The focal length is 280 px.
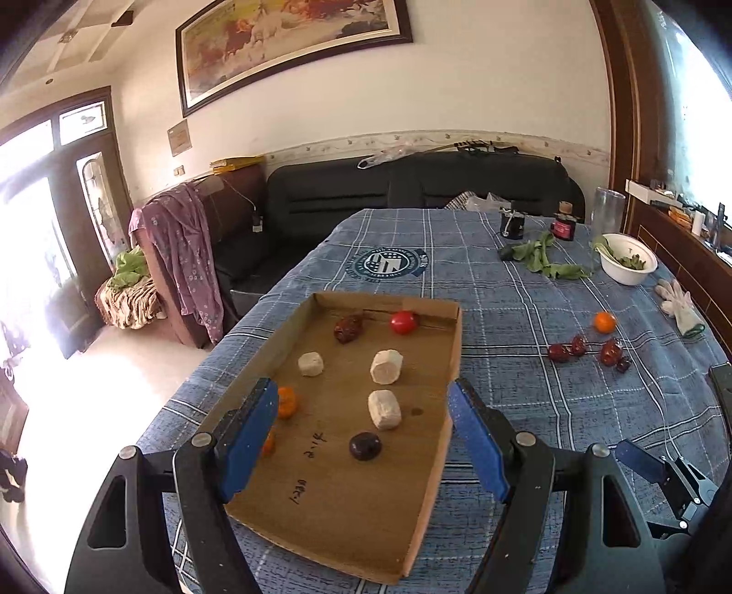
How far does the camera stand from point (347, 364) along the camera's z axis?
1.036 feet

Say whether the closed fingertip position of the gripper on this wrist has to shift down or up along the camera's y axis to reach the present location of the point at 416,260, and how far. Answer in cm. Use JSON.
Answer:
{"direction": "up", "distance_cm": 12.3}

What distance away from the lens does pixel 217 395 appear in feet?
0.944

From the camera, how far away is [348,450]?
225 millimetres

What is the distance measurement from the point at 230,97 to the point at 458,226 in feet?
6.657

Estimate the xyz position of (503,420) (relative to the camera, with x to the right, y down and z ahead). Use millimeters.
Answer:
(46, 38, 79)

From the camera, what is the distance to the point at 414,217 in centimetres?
71.1

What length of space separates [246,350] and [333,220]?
1275 millimetres

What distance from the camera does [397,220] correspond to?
27.69 inches

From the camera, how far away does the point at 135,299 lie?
1.454 meters

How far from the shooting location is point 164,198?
3.588ft

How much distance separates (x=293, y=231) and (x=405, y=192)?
69.6cm

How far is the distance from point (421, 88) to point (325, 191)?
84.3 centimetres

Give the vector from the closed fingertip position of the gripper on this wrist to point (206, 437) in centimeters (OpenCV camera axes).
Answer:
(-5.1, 0.7, -5.8)

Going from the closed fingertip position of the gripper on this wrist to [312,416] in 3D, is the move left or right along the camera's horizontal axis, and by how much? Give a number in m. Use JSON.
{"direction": "left", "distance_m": 0.051}

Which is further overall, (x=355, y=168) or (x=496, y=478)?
(x=355, y=168)

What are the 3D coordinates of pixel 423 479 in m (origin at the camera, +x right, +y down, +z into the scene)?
(0.049, 0.141, 0.196)

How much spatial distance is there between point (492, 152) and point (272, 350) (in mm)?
1494

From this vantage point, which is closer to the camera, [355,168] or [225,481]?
[225,481]

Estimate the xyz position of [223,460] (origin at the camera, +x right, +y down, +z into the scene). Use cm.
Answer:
(-4.1, 4.5, 6.6)

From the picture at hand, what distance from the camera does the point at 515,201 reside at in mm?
1204

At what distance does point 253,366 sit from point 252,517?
0.163m

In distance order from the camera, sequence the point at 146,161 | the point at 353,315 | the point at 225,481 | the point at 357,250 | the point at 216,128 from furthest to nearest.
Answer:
1. the point at 146,161
2. the point at 216,128
3. the point at 357,250
4. the point at 353,315
5. the point at 225,481

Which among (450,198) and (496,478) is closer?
(496,478)

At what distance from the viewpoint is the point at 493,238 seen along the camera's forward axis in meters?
0.569

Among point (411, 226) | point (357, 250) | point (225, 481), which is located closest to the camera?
point (225, 481)

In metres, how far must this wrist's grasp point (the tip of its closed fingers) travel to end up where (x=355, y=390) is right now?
0.161
